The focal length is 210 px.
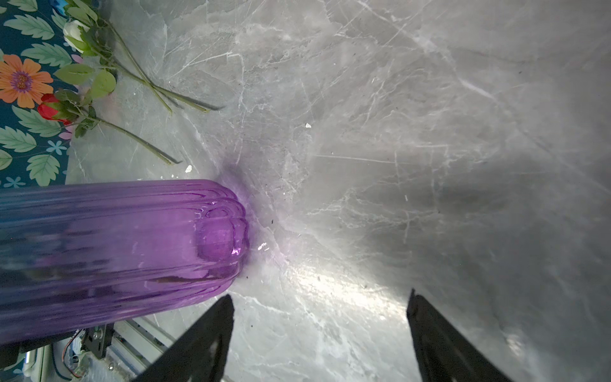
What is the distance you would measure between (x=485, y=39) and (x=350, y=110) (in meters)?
0.09

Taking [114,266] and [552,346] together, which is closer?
[552,346]

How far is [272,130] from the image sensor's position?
20.7 centimetres

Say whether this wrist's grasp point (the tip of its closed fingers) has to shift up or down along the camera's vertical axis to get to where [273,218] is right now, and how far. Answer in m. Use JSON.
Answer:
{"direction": "up", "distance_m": 0.023}

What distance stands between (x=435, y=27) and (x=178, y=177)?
0.999ft

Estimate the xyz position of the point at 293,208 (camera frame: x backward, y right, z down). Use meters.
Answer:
(-0.189, -0.018, 0.018)

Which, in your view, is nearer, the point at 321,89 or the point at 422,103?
the point at 422,103

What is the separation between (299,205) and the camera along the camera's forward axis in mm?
186

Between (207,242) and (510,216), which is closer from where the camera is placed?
(510,216)

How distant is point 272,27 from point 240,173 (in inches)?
5.67

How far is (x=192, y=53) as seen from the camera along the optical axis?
0.29 m

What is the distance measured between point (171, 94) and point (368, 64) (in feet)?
0.91

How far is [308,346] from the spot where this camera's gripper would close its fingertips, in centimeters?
10.3

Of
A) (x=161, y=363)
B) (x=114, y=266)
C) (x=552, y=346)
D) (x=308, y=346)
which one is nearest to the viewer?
(x=161, y=363)

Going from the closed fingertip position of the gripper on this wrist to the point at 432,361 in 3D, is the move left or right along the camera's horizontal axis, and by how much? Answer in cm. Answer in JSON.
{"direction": "right", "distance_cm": 4.3}

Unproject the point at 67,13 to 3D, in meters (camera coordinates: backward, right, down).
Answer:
(-0.431, -0.502, -0.325)

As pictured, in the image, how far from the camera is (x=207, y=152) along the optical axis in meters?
0.25

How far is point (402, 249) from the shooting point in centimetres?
14.5

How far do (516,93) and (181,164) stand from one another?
1.077 ft

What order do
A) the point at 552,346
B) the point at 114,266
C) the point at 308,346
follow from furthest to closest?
the point at 308,346
the point at 114,266
the point at 552,346

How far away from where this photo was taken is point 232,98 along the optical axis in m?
0.24

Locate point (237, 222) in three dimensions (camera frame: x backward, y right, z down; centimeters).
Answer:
(-19.4, -7.0, 3.1)

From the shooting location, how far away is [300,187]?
18.7 cm

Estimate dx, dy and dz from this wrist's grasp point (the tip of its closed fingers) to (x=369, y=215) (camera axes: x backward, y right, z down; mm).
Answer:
(-61, 40, -31)

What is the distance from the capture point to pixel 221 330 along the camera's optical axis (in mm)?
90

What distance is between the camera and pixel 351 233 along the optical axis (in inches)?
6.38

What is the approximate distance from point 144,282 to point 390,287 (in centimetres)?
17.0
